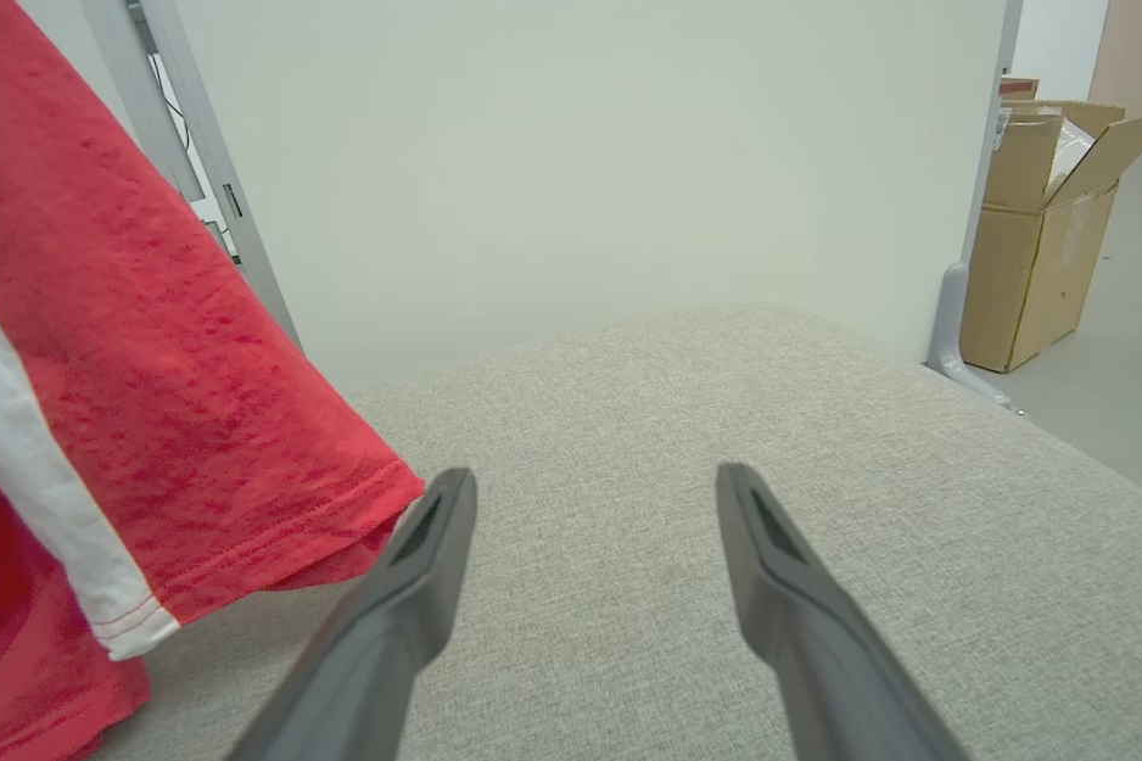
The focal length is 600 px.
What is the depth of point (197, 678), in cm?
23.7
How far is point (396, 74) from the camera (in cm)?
64.0
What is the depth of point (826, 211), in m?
0.829
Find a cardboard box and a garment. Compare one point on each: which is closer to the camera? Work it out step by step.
Cardboard box: pixel (1041, 223), depth ≈ 93.4 cm
Garment: pixel (89, 464), depth ≈ 19.3 cm
Comparison: 19.3 < 93.4
Closer to the camera: garment
